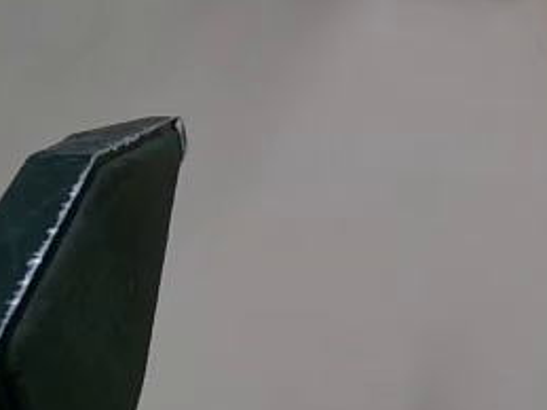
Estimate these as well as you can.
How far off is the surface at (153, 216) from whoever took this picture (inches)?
3.6 inches.
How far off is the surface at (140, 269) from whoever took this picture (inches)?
3.4 inches.
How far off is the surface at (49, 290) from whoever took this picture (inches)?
2.6 inches.
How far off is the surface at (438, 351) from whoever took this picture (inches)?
9.5 inches.
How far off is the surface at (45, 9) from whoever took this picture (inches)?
12.6 inches.
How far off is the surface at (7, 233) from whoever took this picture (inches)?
2.7 inches.
